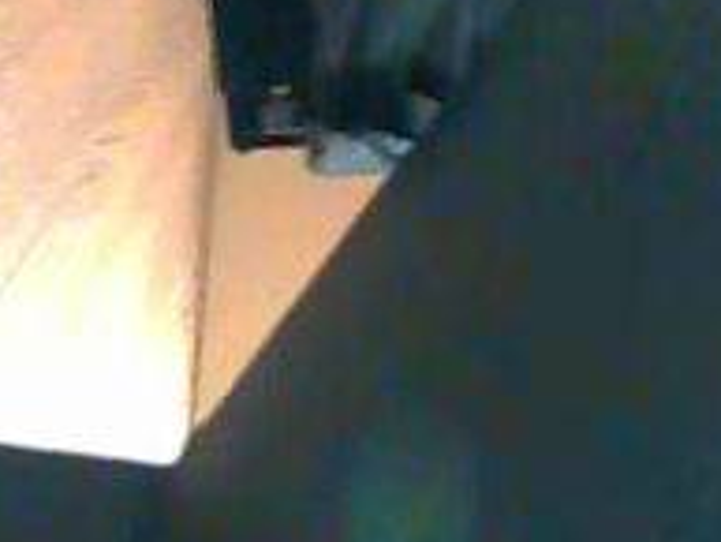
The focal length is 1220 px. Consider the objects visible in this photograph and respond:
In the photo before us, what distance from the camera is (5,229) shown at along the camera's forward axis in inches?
16.12

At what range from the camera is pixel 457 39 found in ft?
0.904

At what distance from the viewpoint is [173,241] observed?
0.783 metres

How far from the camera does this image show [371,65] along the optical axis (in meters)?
0.242

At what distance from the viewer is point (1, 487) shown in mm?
269

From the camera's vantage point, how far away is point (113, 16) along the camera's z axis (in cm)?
54.3

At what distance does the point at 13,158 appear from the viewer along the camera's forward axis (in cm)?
40.7

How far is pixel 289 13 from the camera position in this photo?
0.323 meters

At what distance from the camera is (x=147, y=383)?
2.449 ft
